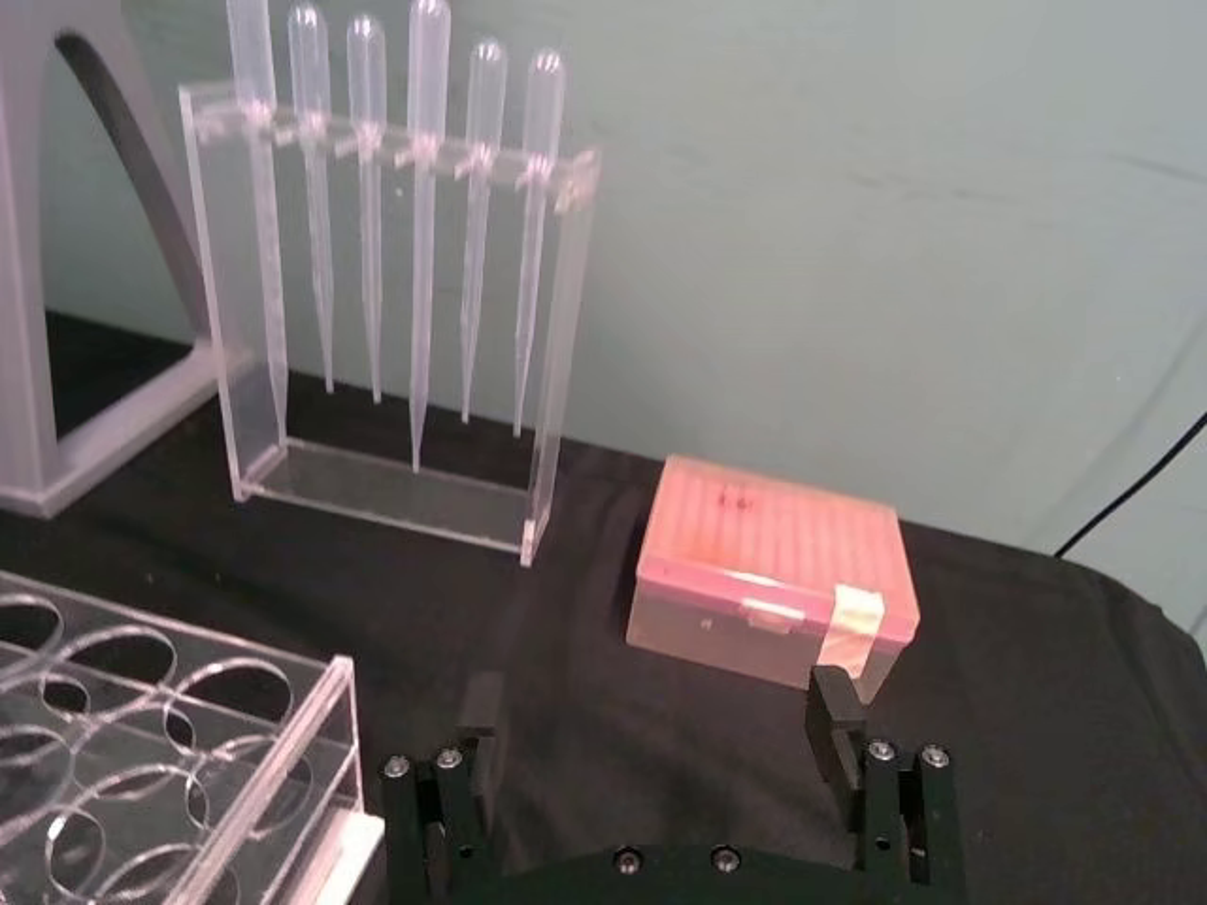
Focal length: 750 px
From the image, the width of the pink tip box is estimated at 11.5 cm.
